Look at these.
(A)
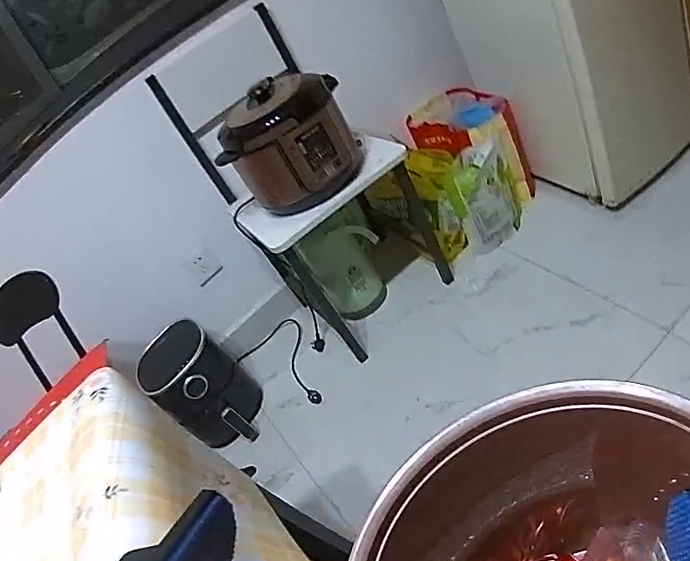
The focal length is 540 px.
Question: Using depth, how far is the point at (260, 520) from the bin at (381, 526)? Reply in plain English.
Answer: It's about 8 inches.

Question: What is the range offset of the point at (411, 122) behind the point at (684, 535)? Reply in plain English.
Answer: That's about 60 inches.

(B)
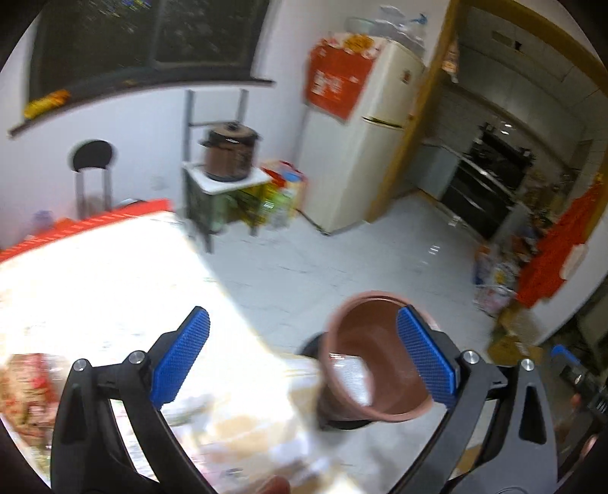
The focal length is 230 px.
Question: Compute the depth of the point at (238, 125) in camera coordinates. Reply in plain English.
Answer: Around 41 inches.

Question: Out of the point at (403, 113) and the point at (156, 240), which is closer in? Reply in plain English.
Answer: Should be the point at (156, 240).

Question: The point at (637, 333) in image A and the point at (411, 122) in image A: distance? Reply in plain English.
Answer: About 37 inches, straight-line.

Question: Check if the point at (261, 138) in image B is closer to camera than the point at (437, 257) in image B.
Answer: Yes.

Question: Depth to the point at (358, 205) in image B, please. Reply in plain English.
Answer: The camera is 65 inches from the point at (358, 205) in image B.

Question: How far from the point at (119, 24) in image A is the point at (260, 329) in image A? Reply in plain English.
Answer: They're about 40 inches apart.

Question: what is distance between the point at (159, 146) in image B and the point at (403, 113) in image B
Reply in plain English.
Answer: approx 58 inches

